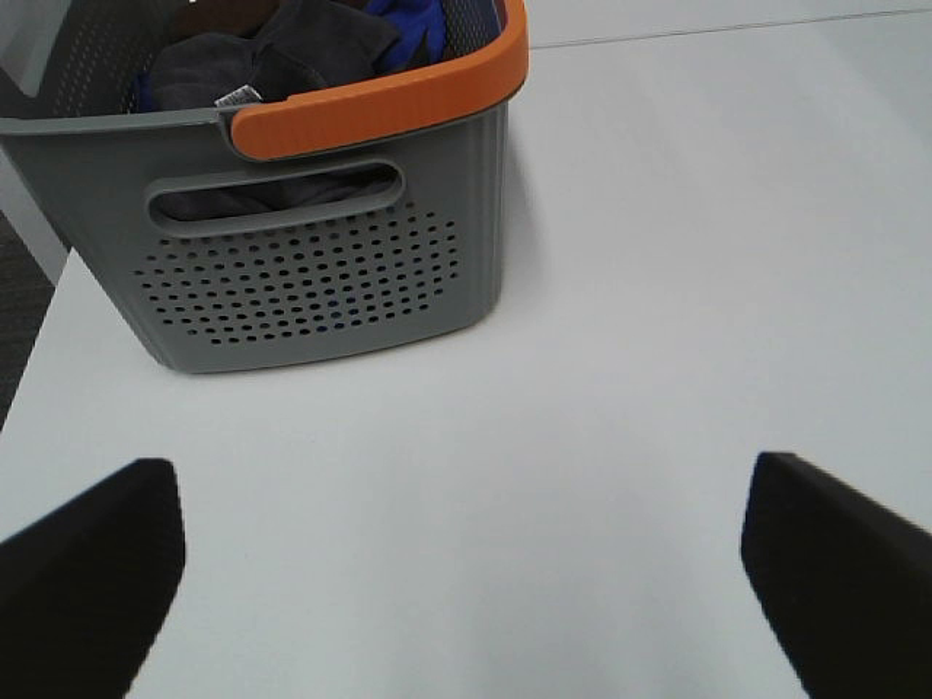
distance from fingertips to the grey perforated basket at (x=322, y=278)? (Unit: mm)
around 291mm
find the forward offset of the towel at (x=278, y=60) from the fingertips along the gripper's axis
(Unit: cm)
around 42.3cm
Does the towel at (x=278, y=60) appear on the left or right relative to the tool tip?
left
